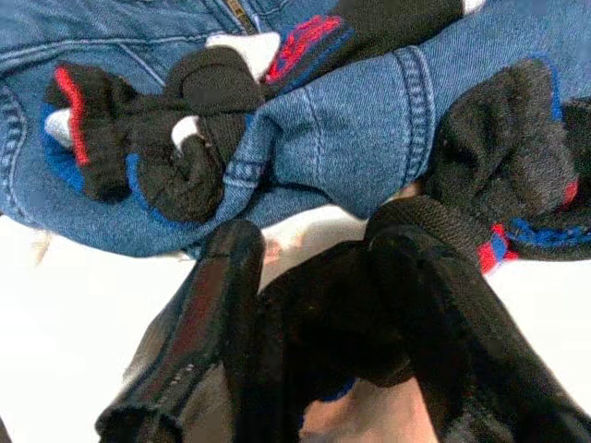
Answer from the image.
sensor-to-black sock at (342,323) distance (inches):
4.3
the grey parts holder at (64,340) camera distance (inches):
not found
